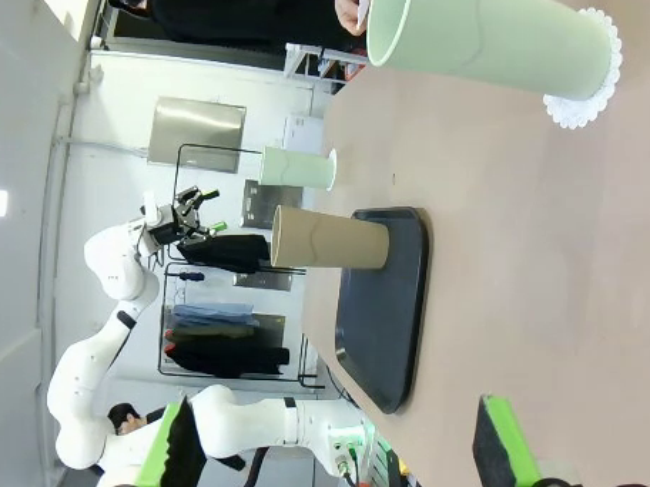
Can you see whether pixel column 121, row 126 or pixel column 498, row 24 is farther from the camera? Pixel column 121, row 126.
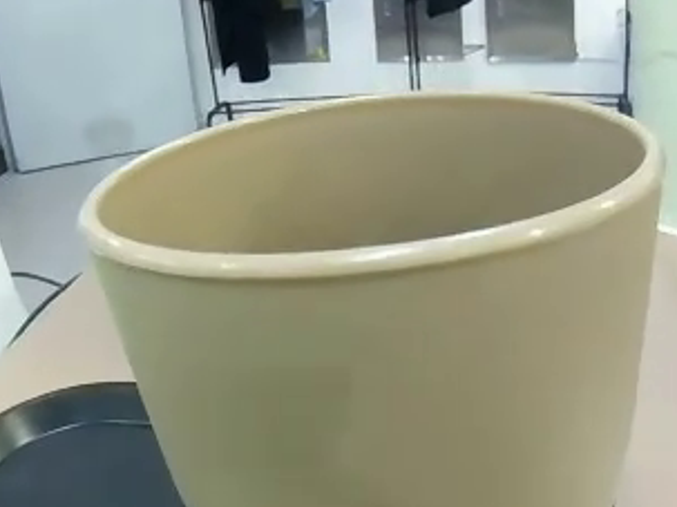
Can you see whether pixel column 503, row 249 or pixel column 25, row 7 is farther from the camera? Pixel column 25, row 7.
